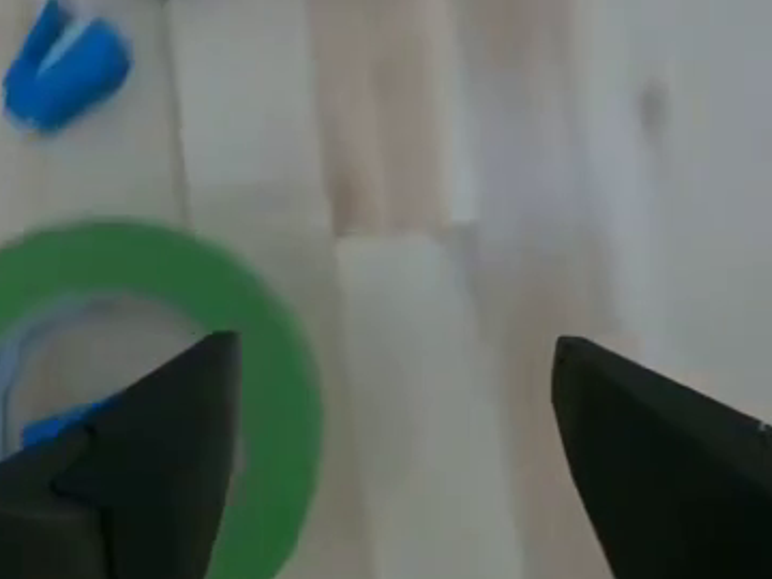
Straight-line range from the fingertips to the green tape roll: 4.4 inches.
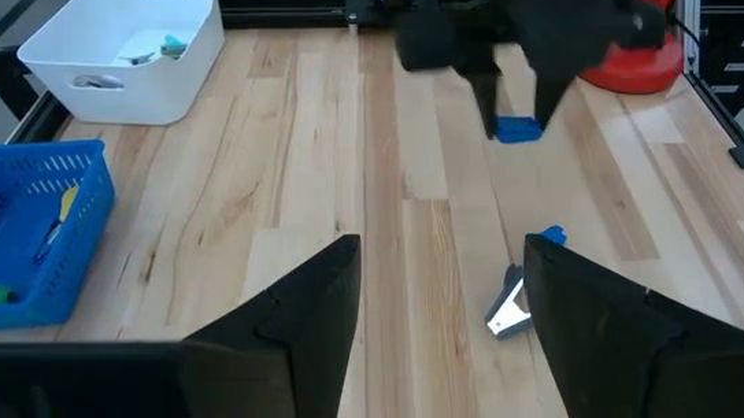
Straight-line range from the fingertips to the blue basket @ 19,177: 17.5 inches.
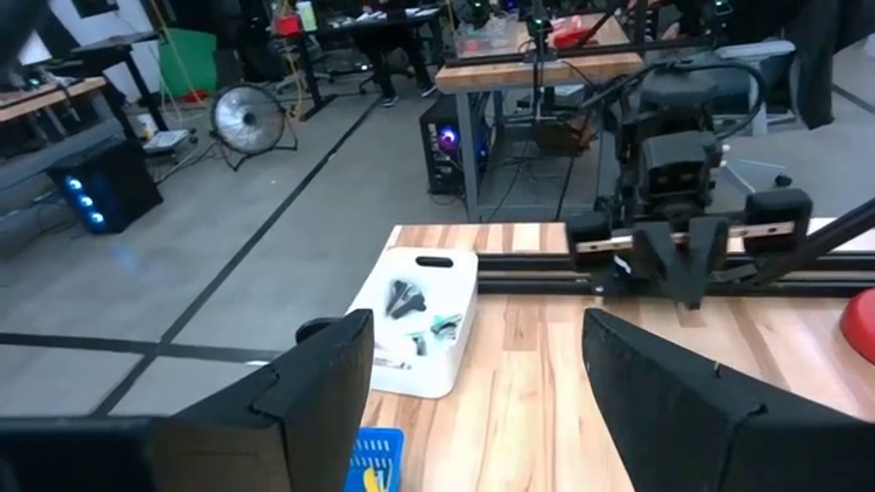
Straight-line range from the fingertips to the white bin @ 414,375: 16.0 inches.
